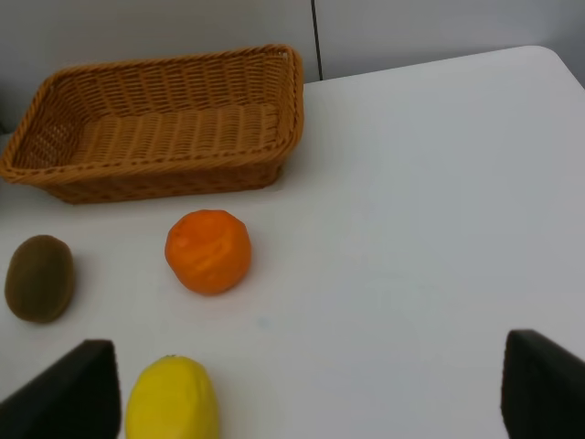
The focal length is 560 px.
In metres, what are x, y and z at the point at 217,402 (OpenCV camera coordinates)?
(-0.053, 0.124, 0.380)

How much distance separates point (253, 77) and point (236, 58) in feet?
0.097

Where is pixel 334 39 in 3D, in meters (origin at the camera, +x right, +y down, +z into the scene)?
(0.049, -0.226, 0.701)

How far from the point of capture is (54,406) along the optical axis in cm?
9.9

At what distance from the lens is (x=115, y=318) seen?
0.471 metres

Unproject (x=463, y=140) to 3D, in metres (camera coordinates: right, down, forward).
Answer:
(0.176, -0.083, 0.583)

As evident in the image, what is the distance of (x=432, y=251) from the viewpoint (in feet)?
1.589

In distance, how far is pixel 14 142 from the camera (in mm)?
554

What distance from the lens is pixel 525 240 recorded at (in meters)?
0.483

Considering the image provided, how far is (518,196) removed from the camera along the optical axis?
0.521m

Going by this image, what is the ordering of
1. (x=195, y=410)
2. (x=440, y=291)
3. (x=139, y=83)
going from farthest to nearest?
(x=139, y=83)
(x=440, y=291)
(x=195, y=410)

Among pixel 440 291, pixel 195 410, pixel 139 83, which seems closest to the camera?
pixel 195 410

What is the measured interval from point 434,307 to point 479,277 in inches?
1.93

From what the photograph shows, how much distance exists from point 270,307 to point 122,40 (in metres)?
0.417

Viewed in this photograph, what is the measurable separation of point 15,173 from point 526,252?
462 millimetres

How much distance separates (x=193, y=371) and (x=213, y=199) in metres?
0.226

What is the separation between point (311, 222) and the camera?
52.4 cm

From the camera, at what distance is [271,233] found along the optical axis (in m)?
0.520

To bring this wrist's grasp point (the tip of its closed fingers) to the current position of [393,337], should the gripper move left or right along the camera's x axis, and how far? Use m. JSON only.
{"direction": "right", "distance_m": 0.074}

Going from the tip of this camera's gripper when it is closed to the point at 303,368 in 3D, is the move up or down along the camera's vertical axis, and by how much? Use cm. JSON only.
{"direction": "down", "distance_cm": 8.2}

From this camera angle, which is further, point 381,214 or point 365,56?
point 365,56

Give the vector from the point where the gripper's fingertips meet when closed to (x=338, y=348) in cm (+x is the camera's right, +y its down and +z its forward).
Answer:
(3.1, 6.9, 30.8)

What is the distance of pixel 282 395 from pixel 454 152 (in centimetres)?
30.9

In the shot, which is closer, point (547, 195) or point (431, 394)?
point (431, 394)

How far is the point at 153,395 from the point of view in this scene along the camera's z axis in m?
0.352

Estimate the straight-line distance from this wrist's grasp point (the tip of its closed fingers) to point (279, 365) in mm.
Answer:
314
